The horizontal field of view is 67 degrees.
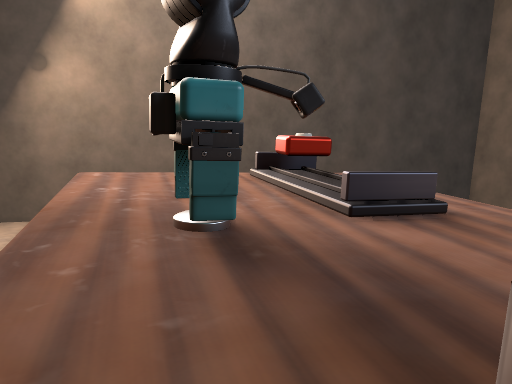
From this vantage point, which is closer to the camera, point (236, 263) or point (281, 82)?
point (236, 263)

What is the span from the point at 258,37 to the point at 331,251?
3.457 m

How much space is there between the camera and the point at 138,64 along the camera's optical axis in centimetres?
318.7

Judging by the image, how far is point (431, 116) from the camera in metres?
4.186

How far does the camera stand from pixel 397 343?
0.179m

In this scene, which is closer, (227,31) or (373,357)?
(373,357)

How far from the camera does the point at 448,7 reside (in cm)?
402.4

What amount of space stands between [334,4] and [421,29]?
3.356 feet

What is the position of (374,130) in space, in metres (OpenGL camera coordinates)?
(1.223, 0.635, -3.993)

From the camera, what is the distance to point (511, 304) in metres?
0.093

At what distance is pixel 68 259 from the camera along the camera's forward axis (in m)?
0.270

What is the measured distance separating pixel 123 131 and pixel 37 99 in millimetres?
667

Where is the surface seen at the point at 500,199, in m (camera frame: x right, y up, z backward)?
(2.632, -0.081, -4.162)

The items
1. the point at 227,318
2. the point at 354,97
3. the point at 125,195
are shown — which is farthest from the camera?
the point at 354,97

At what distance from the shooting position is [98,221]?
1.236ft

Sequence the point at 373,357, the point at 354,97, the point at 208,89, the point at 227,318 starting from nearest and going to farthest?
the point at 373,357 < the point at 227,318 < the point at 208,89 < the point at 354,97

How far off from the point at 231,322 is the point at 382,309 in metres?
0.084

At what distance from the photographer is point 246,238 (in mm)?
339

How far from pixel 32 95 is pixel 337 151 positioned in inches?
107.37

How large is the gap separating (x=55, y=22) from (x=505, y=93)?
433.0 centimetres

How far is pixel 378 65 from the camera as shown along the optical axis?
388.2 cm

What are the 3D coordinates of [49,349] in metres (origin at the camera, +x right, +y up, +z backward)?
(-0.087, -0.067, -0.163)

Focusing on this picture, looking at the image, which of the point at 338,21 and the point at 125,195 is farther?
the point at 338,21
